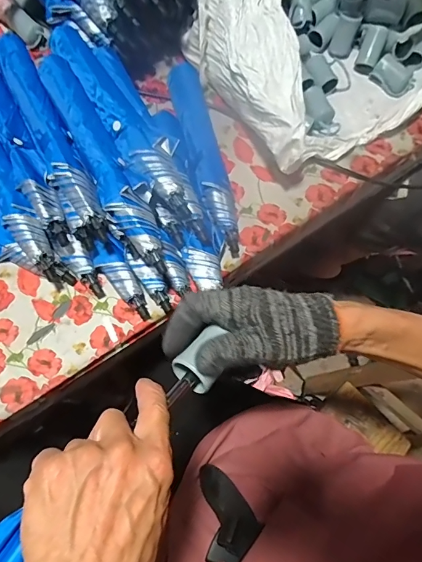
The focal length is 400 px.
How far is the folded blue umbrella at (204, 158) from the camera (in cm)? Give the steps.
Edge pixels: (177, 62), (235, 257)
True size: about 31.6 cm
Size in the image = sqrt((235 - 177)^2 + (257 - 62)^2) = 203 px
Distance = focal length * true size / size in the image = 400 * 31.6 / 203 = 62.3 cm
